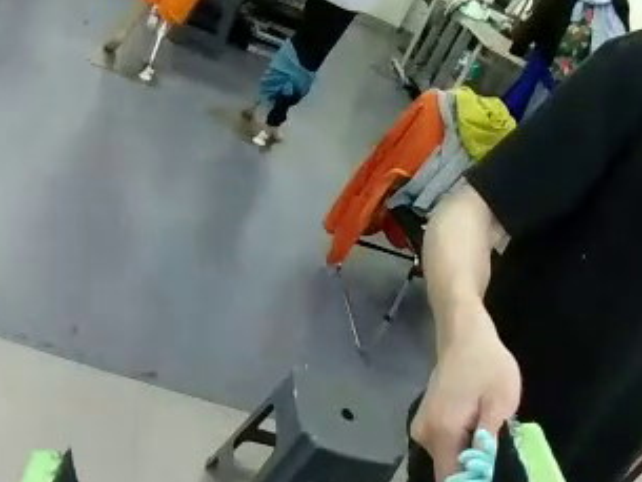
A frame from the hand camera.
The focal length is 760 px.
Operator: Work out which of the surface at (236, 270) and the surface at (367, 434) is closer to the camera.
Robot: The surface at (367, 434).
Operator: distance from camera to the surface at (83, 291)? Report lengths in metres.
Robot: Approximately 2.16 m.
Operator: Distance from camera to the surface at (535, 255): does it exceed 1 m? Write 1 for yes and 0 for no.
Robot: 0
